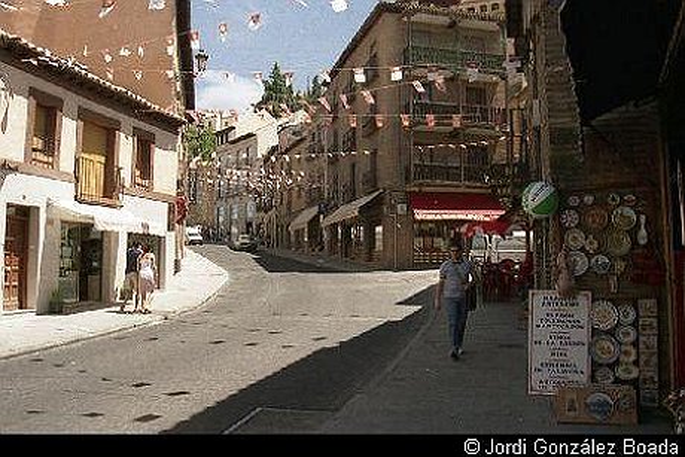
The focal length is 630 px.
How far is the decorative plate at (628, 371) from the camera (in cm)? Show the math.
Endpoints: (615, 372), (639, 372)
Real size ≈ 24.5 cm
Apparent size = 639 - 615 = 24 px
Depth = focal length · real size / apparent size = 630 · 24.5 / 24 = 643.1 cm
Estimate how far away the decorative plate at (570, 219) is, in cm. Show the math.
Endpoints: (560, 218), (579, 218)
Real size ≈ 20.8 cm
Apparent size = 579 - 560 = 19 px
Depth = focal length · real size / apparent size = 630 · 20.8 / 19 = 689.7 cm
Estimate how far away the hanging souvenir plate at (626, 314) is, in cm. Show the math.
Endpoints: (626, 302), (626, 325)
Real size ≈ 23.6 cm
Apparent size = 325 - 302 = 23 px
Depth = focal length · real size / apparent size = 630 · 23.6 / 23 = 646.4 cm
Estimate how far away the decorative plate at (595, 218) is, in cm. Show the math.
Endpoints: (581, 218), (608, 218)
Real size ≈ 28.4 cm
Apparent size = 608 - 581 = 27 px
Depth = focal length · real size / apparent size = 630 · 28.4 / 27 = 662.7 cm
